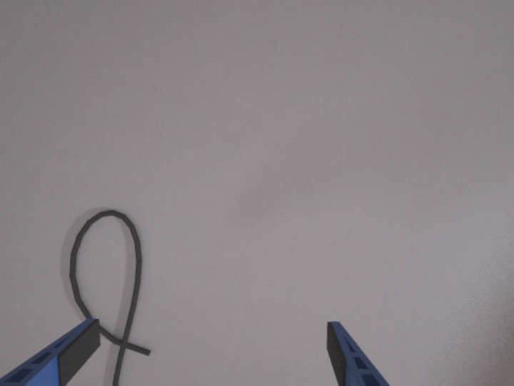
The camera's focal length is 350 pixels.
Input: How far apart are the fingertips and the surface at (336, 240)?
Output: 14.1 cm
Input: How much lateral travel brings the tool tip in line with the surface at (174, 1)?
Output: left: 4.2 cm
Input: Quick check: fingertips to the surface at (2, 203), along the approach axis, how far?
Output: 11.3 cm
